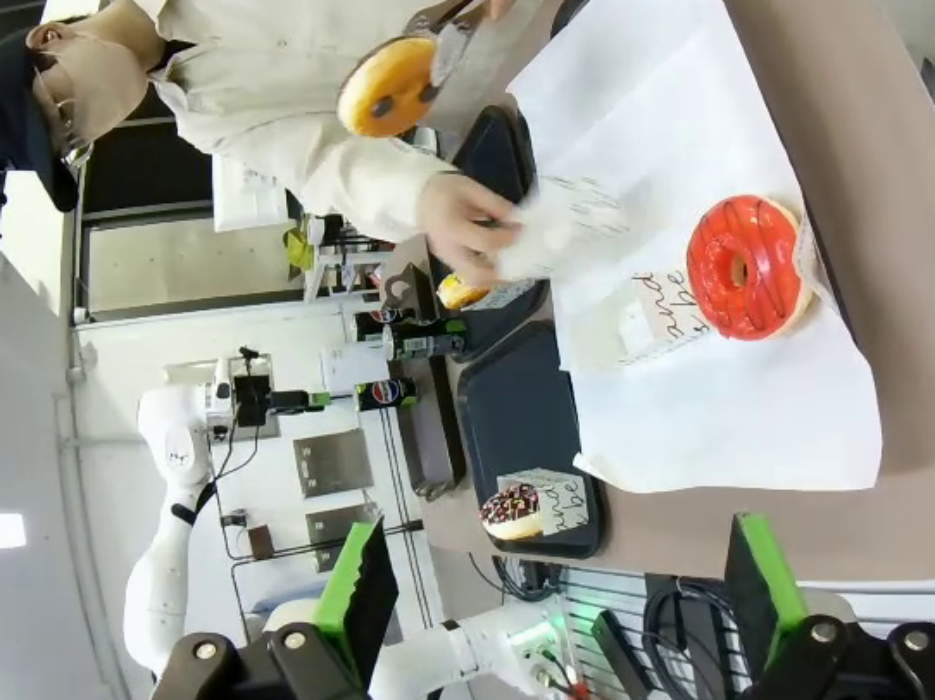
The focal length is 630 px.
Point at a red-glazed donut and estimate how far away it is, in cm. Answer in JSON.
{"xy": [753, 293], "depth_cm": 36.9}
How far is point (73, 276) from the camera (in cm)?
363.9
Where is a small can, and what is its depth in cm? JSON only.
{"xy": [392, 392], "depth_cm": 112.3}
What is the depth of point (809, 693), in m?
0.076
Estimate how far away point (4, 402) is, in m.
2.813
